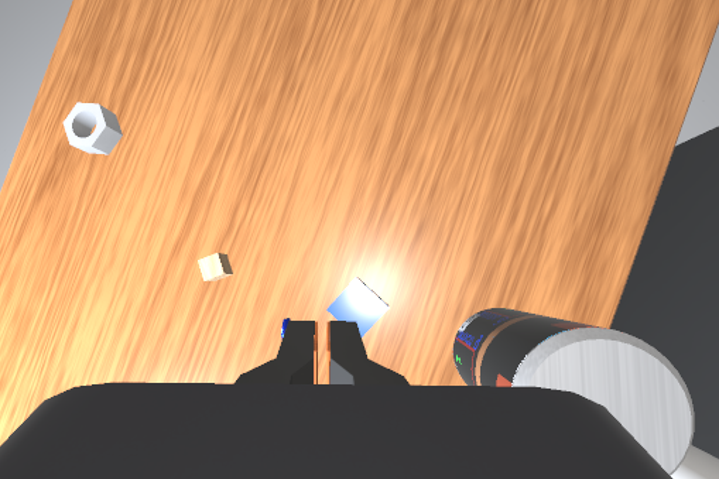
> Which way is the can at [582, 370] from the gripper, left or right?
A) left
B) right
B
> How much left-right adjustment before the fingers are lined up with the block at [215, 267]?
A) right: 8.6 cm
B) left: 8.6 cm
B
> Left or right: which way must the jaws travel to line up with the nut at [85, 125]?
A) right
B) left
B
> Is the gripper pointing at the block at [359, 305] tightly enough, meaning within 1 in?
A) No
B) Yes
A
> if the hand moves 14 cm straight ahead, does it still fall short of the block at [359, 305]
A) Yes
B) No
B
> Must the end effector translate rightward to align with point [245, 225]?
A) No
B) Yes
A
